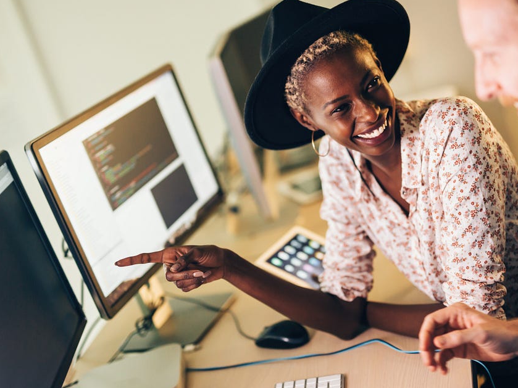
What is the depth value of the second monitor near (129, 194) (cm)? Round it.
It's roughly 154 cm from the lens.
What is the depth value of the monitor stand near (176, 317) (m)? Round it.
That's 1.67 m.
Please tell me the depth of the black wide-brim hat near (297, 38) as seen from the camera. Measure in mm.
The camera is 1326 mm from the black wide-brim hat near (297, 38).
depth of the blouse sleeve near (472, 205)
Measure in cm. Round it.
It's 132 cm away.
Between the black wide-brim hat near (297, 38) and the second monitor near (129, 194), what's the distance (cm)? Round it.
Close to 44 cm.
